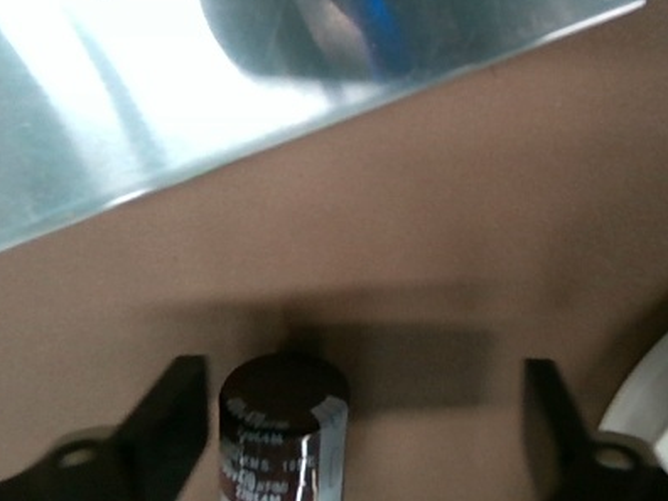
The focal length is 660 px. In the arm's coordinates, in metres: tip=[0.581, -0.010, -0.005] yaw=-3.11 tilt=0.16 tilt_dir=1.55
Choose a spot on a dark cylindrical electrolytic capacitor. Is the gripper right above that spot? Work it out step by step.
Dark cylindrical electrolytic capacitor: pixel (285, 398)
Spot straight below the gripper: (365, 396)
Gap right in the picture: about -0.017 m
Gap up in the picture: about 0.012 m
Picture right, in the arm's axes = (cos(yaw), sin(yaw)) = (cos(-3.11), sin(-3.11)) = (-1.000, -0.032)
Picture up, in the arm's axes = (-sin(yaw), cos(yaw)) = (0.032, -1.000)
Move = gap right * picture right + gap up * picture up = -0.017 * (-1.000, -0.032) + 0.012 * (0.032, -1.000) = (0.017, -0.011) m
New position = tip + move = (0.581, -0.010) + (0.017, -0.011) = (0.598, -0.021) m
Distance to move = sqrt(0.017^2 + (-0.011)^2) = 0.02025 m
Lined up (within 0.02 m)? 0.02025 >= 0.02, so no
